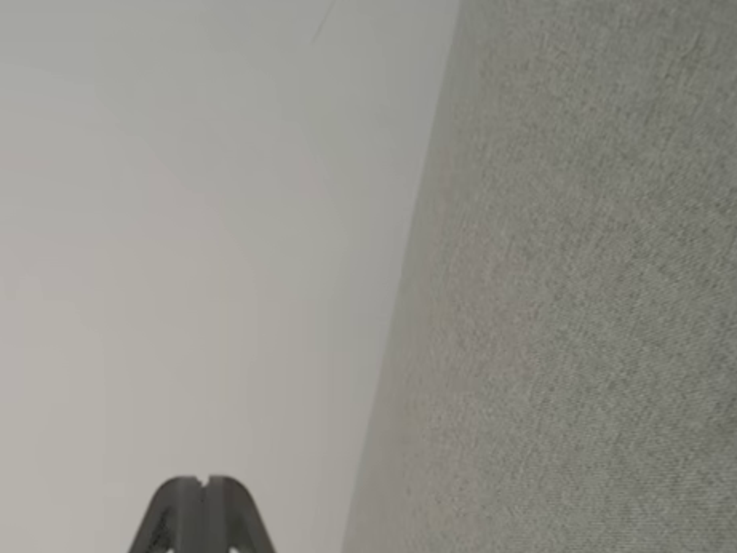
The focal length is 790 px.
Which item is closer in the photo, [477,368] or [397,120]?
[477,368]

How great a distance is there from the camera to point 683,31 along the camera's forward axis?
197 mm

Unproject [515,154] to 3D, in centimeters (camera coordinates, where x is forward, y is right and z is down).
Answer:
(27.8, 4.6, -3.9)

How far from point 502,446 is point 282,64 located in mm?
387

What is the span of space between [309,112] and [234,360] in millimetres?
202

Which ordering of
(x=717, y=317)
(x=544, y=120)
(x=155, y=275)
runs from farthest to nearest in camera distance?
(x=155, y=275), (x=544, y=120), (x=717, y=317)

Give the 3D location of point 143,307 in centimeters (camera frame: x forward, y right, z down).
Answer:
(59.7, -17.6, 2.3)

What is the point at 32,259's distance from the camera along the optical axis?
55.9cm

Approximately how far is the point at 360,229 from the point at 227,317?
0.420ft

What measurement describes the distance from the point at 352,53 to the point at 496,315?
35.8cm

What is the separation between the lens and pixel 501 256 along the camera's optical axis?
281mm

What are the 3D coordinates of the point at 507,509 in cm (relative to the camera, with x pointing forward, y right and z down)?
(26.4, 4.5, 7.6)

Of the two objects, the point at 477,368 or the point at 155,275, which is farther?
the point at 155,275

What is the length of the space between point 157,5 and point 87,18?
0.160 ft

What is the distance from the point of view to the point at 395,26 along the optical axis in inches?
23.19

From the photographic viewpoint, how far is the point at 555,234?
0.809ft

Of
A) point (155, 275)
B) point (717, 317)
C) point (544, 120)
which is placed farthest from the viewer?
point (155, 275)

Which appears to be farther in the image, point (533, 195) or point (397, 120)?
point (397, 120)

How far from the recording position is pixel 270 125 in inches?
23.42

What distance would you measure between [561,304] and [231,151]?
0.399 m

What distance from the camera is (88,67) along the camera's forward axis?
0.538m

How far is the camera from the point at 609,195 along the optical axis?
0.220m

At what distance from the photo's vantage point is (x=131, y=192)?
58.4 centimetres
